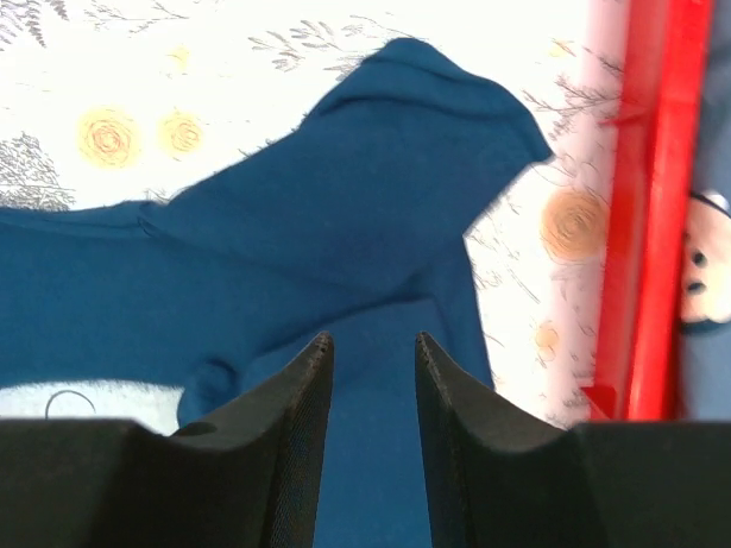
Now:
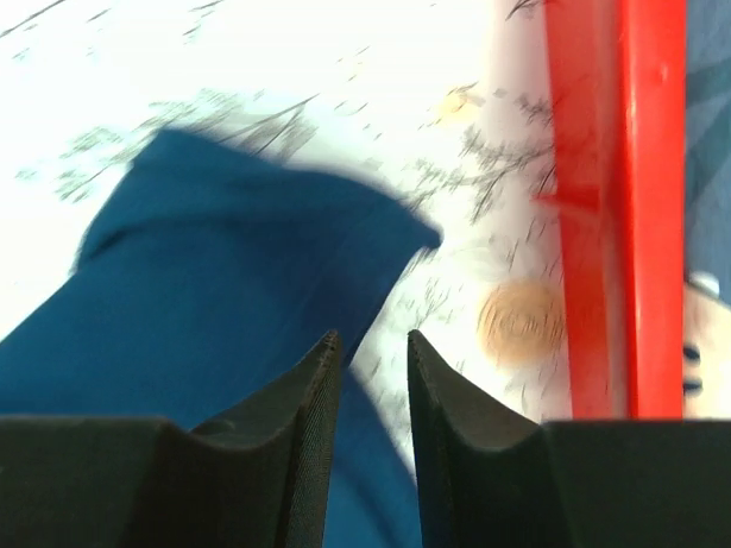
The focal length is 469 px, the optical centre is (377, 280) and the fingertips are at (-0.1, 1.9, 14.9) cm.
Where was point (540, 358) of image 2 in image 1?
[582, 257]
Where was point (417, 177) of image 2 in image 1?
[524, 98]
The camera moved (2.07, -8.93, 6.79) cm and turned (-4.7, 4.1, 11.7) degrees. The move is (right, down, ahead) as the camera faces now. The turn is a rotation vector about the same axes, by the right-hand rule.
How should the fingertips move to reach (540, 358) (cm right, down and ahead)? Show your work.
Match in image 1: (582, 257)
Lens distortion: small
Corrected for the turn = (582, 257) rotated by (4.7, -4.1, -11.7) degrees = (533, 182)
Disparity in y = 182 - 358 = -176 px
Pixels from centre = 182 - 280 = -98 px
Depth = (focal length * move down - pixels from centre * move ahead) / disparity = (469 * (-8.93) - (-98) * 6.79) / (-176) = (-4188.17 - (-665.42)) / (-176) = -3522.75 / (-176) = 20.0 cm
Right of the camera = (x - centre x) * depth / focal length = (540 - 377) * 20.0 / 469 = 7.0 cm
Down from the camera = (y - centre y) * depth / focal length = (358 - 280) * 20.0 / 469 = 3.3 cm
Offset = (right, down, depth) - fingertips = (7.0, 3.3, 20.0) - (-0.1, 1.9, 14.9) = (7.1, 1.4, 5.1) cm
Is that point where the fingertips would close? no
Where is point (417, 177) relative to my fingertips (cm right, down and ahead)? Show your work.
Match in image 1: (524, 98)
Lens distortion: small
Corrected for the turn = (524, 98) rotated by (4.7, -4.1, -11.7) degrees = (449, 32)
Disparity in y = 32 - 177 = -145 px
Pixels from centre = 32 - 280 = -248 px
Depth = (focal length * move down - pixels from centre * move ahead) / disparity = (469 * (-8.93) - (-248) * 6.79) / (-145) = (-4188.17 - (-1683.92)) / (-145) = -2504.25 / (-145) = 17.3 cm
Right of the camera = (x - centre x) * depth / focal length = (417 - 377) * 17.3 / 469 = 1.5 cm
Down from the camera = (y - centre y) * depth / focal length = (177 - 280) * 17.3 / 469 = -3.8 cm
Offset = (right, down, depth) - fingertips = (1.5, -3.8, 17.3) - (-0.1, 1.9, 14.9) = (1.6, -5.7, 2.4) cm
Is that point where the fingertips would close? no
